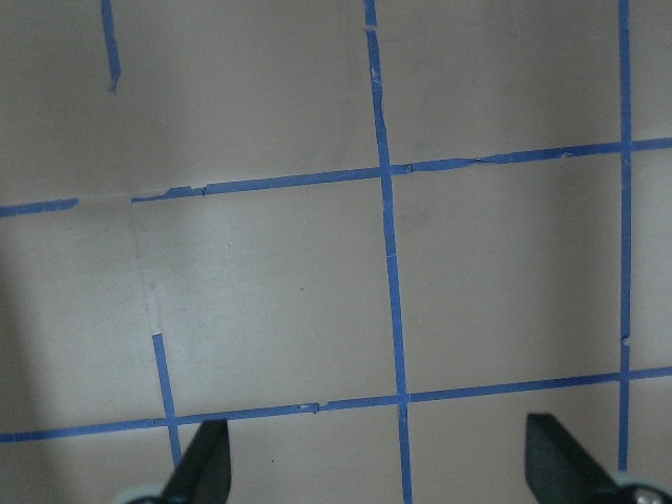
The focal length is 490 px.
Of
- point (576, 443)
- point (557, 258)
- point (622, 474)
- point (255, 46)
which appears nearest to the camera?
point (576, 443)

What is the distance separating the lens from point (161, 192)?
1.574 feet

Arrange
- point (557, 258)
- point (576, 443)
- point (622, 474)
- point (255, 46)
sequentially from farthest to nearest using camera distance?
point (622, 474) > point (557, 258) > point (255, 46) > point (576, 443)

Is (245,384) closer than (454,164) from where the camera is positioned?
No

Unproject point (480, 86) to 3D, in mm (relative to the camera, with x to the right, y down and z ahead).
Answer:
(136, -158, 467)

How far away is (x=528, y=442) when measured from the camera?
0.144 m

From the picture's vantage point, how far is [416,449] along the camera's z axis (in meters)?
0.530

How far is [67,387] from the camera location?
51.2 centimetres

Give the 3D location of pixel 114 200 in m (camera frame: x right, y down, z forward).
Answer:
(-0.219, -0.051, 0.480)

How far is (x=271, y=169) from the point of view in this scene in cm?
47.8

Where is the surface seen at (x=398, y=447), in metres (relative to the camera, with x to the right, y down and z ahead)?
(0.065, 0.212, 0.530)

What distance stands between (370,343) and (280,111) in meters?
0.250

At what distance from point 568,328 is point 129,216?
0.462m

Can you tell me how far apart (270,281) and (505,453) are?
1.040 feet

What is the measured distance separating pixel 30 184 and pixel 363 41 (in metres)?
0.351

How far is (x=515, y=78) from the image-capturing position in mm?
467

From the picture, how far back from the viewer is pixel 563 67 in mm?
465

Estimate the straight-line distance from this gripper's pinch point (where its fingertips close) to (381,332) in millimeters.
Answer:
350

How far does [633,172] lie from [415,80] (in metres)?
0.236

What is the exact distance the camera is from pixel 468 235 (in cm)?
49.2

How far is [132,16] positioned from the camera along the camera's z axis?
1.483ft

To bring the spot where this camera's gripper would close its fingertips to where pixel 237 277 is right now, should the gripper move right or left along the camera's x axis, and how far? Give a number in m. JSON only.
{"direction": "left", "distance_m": 0.113}

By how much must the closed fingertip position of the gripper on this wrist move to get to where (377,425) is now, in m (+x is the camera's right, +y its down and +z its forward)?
(0.030, 0.129, 0.365)

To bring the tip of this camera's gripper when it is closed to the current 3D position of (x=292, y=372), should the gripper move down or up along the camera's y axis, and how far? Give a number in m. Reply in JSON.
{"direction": "down", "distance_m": 0.069}

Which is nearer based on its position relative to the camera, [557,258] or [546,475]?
[546,475]

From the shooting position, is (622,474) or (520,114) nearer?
(520,114)

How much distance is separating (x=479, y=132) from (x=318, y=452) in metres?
0.372
